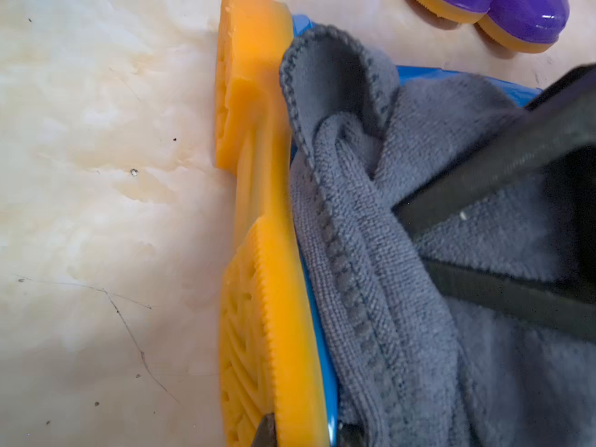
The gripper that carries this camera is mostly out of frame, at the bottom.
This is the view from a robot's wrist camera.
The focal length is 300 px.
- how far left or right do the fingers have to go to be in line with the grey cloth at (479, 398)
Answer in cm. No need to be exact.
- right 5 cm
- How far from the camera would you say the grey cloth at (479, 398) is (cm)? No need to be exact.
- 9 cm
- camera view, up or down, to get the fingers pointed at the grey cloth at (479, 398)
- up
